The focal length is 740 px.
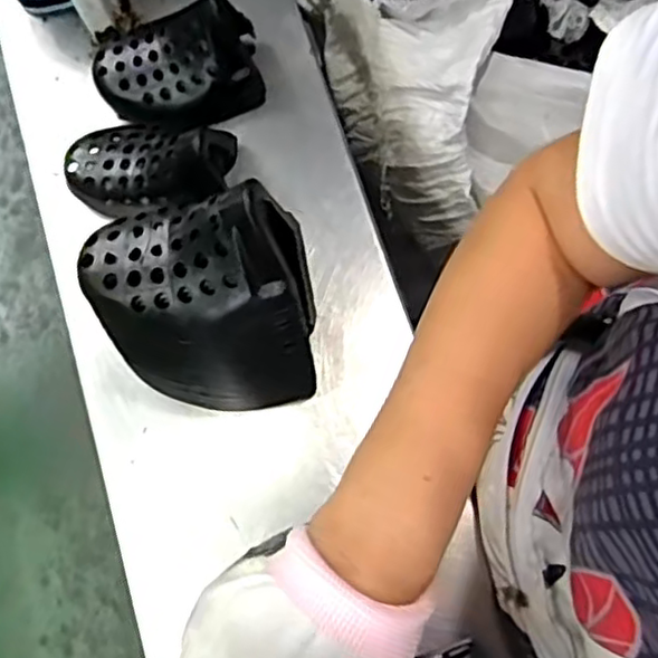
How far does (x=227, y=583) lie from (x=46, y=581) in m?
0.286

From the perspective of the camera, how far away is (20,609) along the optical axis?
1.685 feet

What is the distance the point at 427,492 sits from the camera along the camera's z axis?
0.959ft

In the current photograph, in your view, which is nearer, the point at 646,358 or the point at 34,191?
the point at 646,358

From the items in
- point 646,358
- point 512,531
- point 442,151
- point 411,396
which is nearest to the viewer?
point 646,358

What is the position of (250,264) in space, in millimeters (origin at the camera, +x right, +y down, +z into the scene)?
(-42, -35, 405)

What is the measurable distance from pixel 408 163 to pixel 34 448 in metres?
0.417

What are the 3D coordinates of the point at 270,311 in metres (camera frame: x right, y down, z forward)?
(-0.033, -0.010, 0.432)

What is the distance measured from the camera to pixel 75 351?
551 millimetres

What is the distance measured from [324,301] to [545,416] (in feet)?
0.591

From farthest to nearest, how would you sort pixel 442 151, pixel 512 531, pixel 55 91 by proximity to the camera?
pixel 442 151
pixel 55 91
pixel 512 531

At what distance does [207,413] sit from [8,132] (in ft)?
0.961

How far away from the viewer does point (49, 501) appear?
0.529m

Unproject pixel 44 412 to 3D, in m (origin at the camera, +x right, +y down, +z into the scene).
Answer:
(-0.206, 0.061, 0.543)

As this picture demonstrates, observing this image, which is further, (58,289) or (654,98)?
(58,289)

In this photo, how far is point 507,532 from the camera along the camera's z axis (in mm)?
447

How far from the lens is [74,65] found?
0.607 metres

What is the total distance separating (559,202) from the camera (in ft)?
1.151

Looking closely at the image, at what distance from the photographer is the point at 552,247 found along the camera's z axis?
1.126ft

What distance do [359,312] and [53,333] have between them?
0.229 metres

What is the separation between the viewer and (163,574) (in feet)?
1.611

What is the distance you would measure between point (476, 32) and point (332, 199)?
24.6 centimetres

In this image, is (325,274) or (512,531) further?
(325,274)
